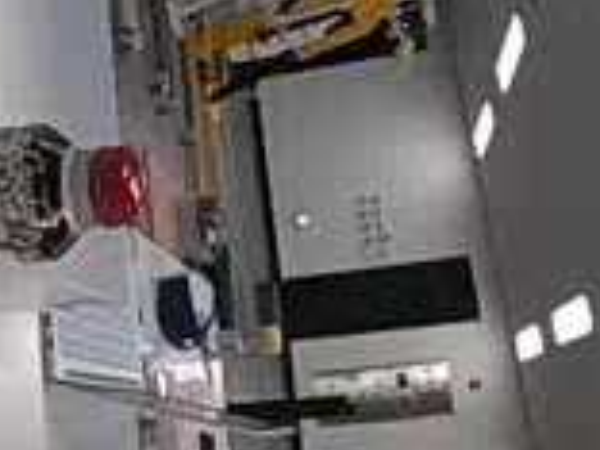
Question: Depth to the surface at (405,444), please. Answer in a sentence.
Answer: In camera coordinates, the surface at (405,444) has a depth of 824.8 cm.

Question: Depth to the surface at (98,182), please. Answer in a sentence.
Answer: In camera coordinates, the surface at (98,182) has a depth of 36.6 cm.

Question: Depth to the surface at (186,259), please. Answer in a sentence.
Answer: In camera coordinates, the surface at (186,259) has a depth of 532.2 cm.

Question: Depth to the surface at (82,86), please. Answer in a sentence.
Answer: In camera coordinates, the surface at (82,86) has a depth of 57.1 cm.

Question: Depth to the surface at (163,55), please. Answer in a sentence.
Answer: In camera coordinates, the surface at (163,55) has a depth of 522.5 cm.

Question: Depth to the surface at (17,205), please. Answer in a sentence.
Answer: In camera coordinates, the surface at (17,205) has a depth of 35.3 cm.

